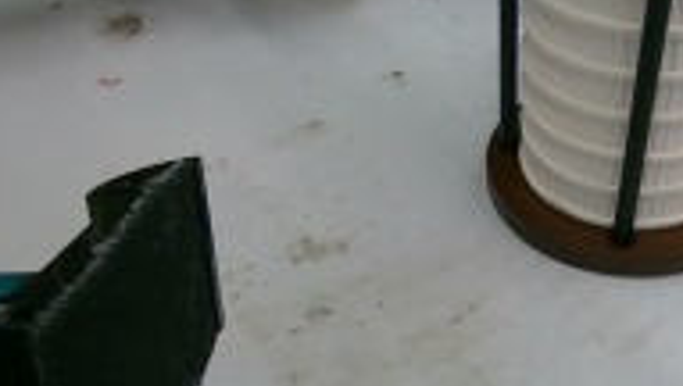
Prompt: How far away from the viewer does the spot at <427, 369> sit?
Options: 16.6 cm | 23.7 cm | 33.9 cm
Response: 23.7 cm

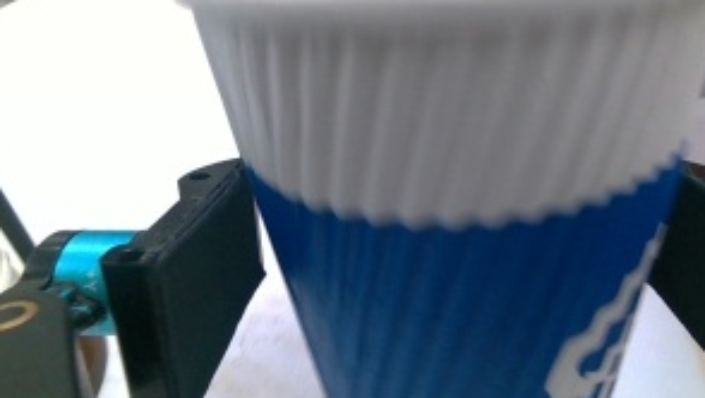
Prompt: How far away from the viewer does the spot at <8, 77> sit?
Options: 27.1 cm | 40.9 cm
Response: 40.9 cm

